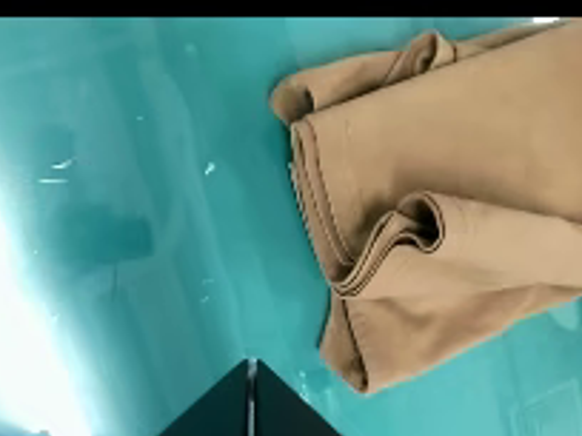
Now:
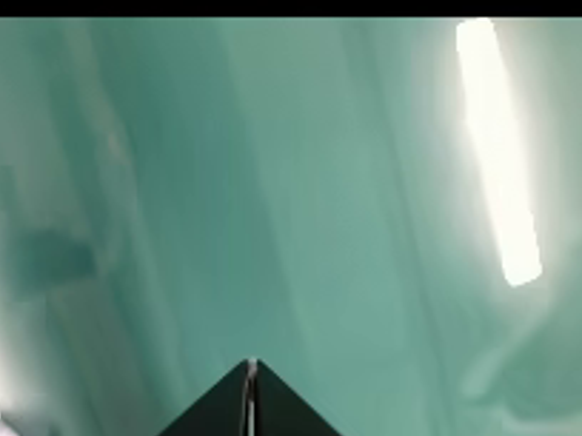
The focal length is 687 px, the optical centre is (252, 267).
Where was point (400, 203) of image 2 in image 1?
hidden
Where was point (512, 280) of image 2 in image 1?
out of view
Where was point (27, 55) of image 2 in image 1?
[124, 92]
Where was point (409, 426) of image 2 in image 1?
out of view
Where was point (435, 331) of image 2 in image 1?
[541, 359]
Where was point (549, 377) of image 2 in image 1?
out of view
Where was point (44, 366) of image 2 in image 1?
[144, 403]
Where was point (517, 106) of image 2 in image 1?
out of view
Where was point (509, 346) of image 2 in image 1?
out of view
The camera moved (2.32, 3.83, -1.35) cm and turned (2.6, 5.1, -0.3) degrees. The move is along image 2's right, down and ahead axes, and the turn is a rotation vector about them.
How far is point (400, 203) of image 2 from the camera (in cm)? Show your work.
Same point in image 1: hidden, so can't triangulate
Depth ≈ 45.5 cm
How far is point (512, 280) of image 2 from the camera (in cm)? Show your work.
Same point in image 1: out of view, so can't triangulate
Depth ≈ 49.6 cm
